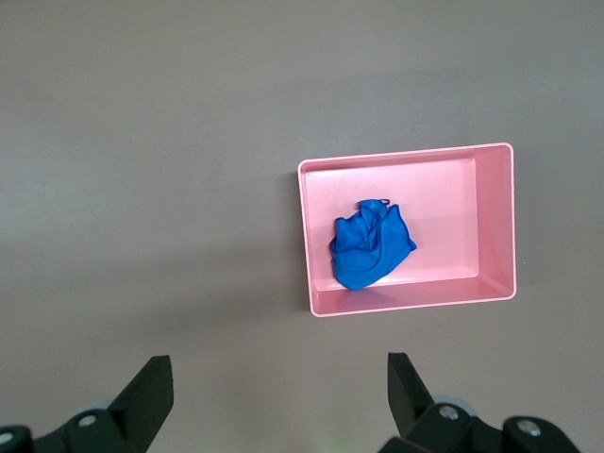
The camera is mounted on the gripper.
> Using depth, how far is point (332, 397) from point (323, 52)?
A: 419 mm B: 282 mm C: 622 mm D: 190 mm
C
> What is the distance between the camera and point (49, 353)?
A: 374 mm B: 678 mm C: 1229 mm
B
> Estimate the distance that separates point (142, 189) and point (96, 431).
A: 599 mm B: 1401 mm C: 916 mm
A
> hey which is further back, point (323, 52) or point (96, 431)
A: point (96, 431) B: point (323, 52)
B
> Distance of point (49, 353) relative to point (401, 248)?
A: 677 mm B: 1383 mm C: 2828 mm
A
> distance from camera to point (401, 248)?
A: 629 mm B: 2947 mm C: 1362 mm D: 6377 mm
A
